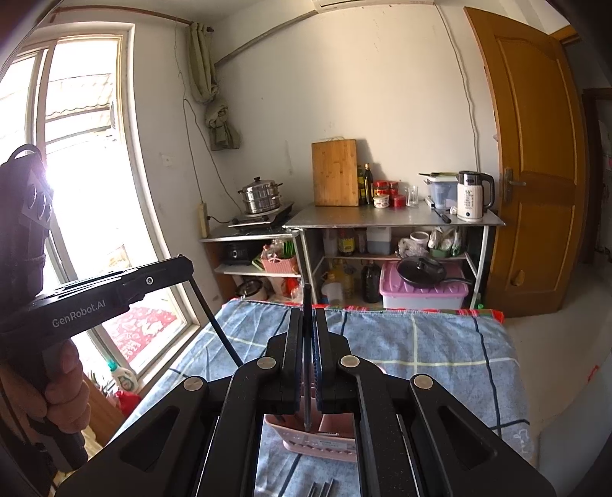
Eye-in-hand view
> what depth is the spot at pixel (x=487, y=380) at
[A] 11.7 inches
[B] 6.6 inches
[A] 11.7 inches
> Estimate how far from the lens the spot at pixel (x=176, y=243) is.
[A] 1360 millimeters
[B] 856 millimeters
[A] 1360 millimeters
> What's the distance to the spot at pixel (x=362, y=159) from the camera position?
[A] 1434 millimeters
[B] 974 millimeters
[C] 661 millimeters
[A] 1434 millimeters
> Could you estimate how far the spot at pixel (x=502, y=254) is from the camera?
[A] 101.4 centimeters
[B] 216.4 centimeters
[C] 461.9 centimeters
[A] 101.4 centimeters
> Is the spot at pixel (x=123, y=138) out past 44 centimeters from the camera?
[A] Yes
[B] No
[A] Yes
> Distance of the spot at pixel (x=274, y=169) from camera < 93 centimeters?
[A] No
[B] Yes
[A] No
